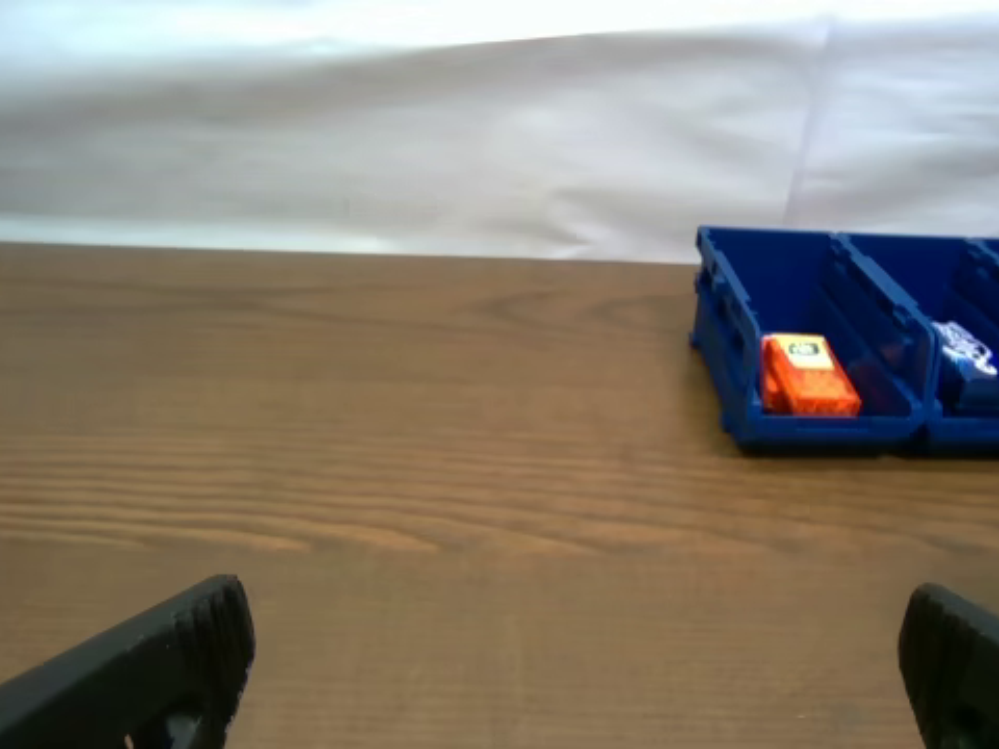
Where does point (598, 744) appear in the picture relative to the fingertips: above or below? below
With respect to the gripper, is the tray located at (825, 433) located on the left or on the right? right
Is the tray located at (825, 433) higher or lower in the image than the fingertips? higher
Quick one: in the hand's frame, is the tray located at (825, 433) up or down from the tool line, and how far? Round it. 0.12 metres down
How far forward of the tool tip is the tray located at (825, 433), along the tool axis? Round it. roughly 0.25 metres
